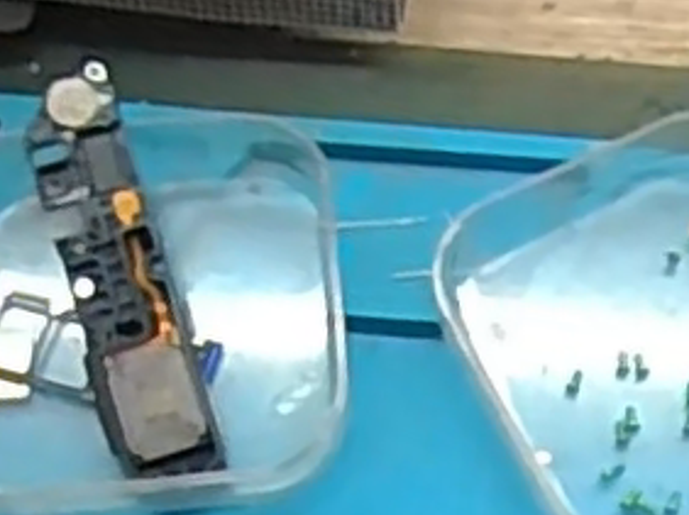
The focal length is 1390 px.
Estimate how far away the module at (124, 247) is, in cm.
21.4
